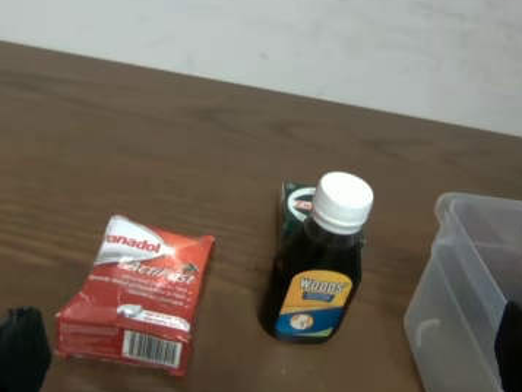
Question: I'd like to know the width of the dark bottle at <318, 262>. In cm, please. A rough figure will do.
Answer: 5

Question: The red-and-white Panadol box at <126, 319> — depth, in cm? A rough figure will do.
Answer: 25

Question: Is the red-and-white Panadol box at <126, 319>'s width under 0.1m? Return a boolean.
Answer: True

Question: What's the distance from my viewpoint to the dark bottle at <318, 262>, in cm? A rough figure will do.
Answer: 26

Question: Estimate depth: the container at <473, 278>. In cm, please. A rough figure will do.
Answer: 24

